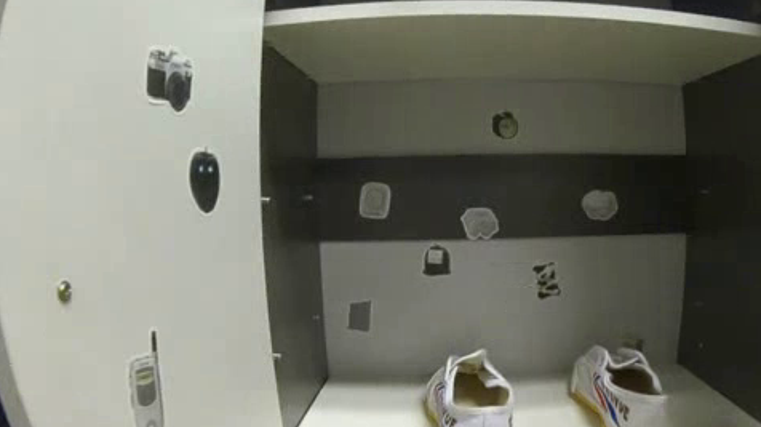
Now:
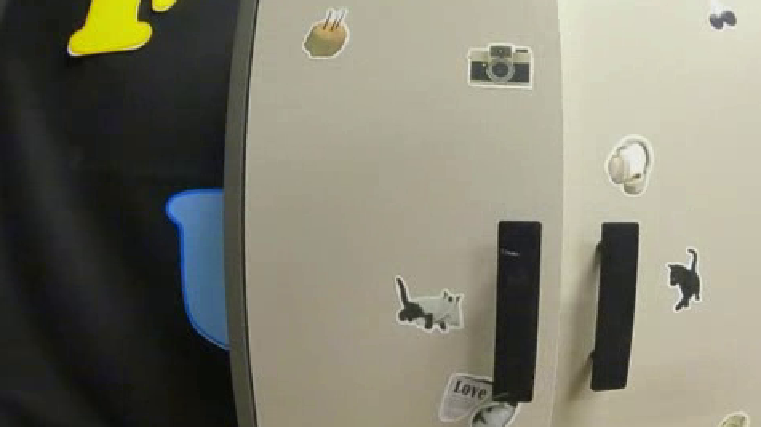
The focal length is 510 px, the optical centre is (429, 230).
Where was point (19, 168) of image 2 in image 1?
hidden
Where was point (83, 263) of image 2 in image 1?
hidden
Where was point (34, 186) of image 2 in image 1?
hidden
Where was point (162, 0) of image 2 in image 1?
out of view
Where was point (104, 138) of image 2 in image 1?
hidden
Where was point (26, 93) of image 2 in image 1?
hidden
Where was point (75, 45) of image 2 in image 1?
hidden
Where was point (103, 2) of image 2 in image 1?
out of view
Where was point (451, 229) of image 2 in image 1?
moved
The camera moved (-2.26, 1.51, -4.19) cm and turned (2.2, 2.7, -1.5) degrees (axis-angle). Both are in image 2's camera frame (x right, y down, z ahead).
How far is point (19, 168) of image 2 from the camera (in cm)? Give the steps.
In image 1: hidden, so can't triangulate
Depth by eye ≈ 70.8 cm
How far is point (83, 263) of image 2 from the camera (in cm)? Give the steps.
In image 1: hidden, so can't triangulate
Depth by eye ≈ 75.8 cm
